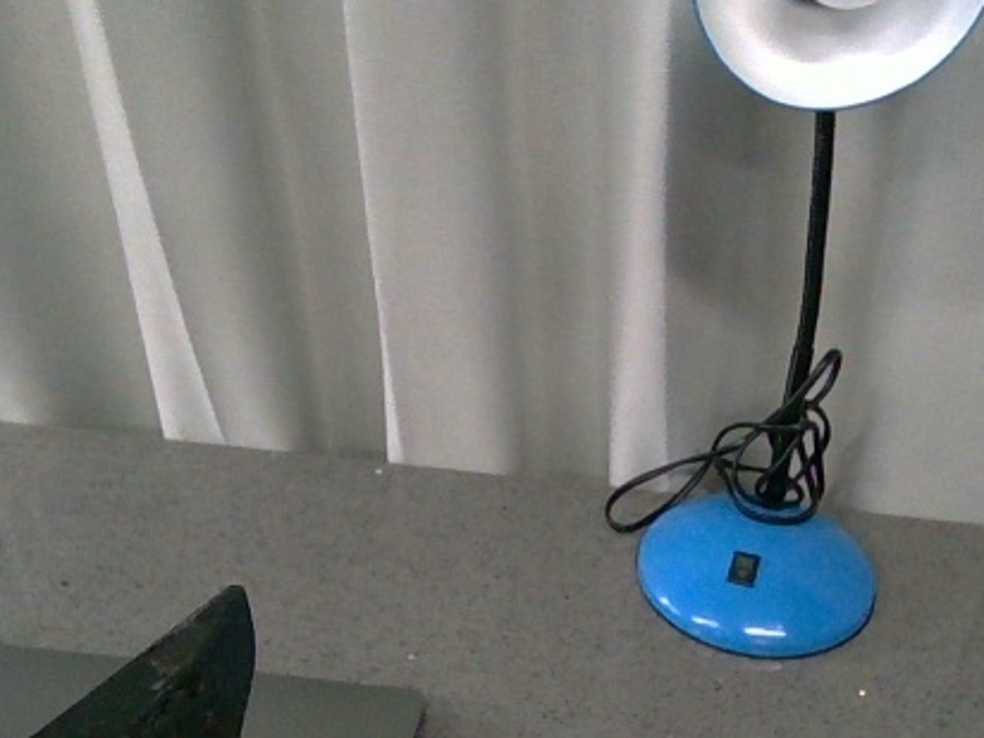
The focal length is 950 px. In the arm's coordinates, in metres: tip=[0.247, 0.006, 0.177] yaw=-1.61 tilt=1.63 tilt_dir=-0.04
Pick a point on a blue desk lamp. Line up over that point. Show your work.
Blue desk lamp: at (760, 576)
Where the gripper would land: below the image
Error right in the image: about 0.101 m
Error up in the image: about 0.348 m
Image right, in the arm's axes = (cos(yaw), sin(yaw)) = (cos(-1.61), sin(-1.61)) = (-0.039, -0.999)
Image up, in the arm's axes = (-sin(yaw), cos(yaw)) = (0.999, -0.039)
Move = error right * image right + error up * image up = 0.101 * (-0.039, -0.999) + 0.348 * (0.999, -0.039) = (0.344, -0.114) m
New position = tip + move = (0.247, 0.006) + (0.344, -0.114) = (0.591, -0.108) m
Length of the move = sqrt(0.344^2 + (-0.114)^2) = 0.362 m
Lined up before the move (within 0.02 m)? 0.362 >= 0.02, so no
